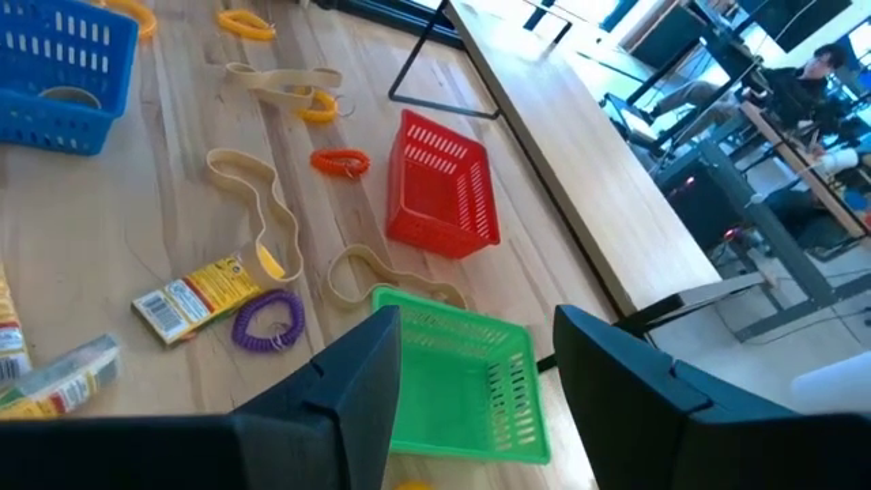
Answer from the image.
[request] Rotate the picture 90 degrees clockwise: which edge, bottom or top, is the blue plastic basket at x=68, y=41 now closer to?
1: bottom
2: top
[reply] 2: top
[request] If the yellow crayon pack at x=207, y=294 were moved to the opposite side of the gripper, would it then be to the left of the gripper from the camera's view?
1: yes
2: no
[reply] 2: no
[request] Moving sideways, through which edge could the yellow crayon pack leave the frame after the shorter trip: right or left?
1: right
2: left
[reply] 2: left
